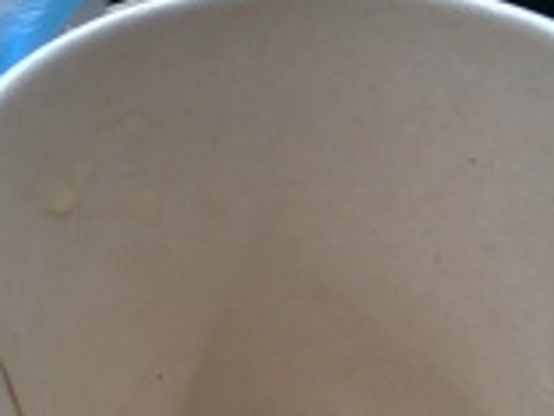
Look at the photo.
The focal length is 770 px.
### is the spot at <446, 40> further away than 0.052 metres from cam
Yes.

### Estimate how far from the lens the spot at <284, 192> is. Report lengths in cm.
12.8 centimetres.

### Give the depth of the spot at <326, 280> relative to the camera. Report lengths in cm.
14.3 centimetres.

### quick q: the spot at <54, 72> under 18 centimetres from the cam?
Yes.

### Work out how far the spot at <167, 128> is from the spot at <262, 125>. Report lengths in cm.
1.6 centimetres.

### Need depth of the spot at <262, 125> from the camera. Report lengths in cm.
11.7 centimetres.

